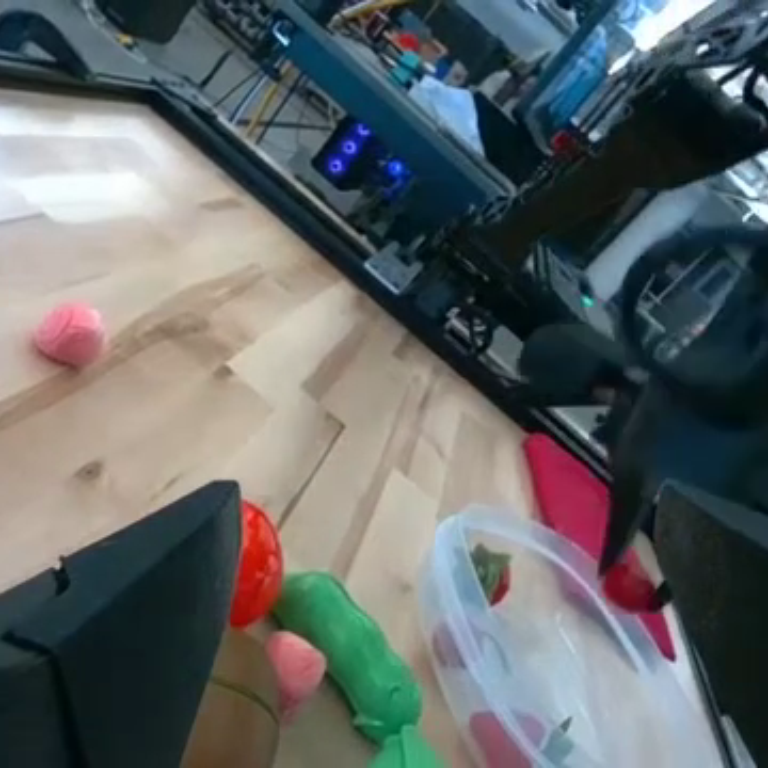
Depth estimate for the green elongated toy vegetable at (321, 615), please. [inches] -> ~12.8 inches
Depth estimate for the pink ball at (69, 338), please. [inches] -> ~14.3 inches
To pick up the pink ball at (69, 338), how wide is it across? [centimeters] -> ~3.4 centimeters
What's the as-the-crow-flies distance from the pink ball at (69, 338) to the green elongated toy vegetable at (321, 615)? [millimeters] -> ~195 millimeters
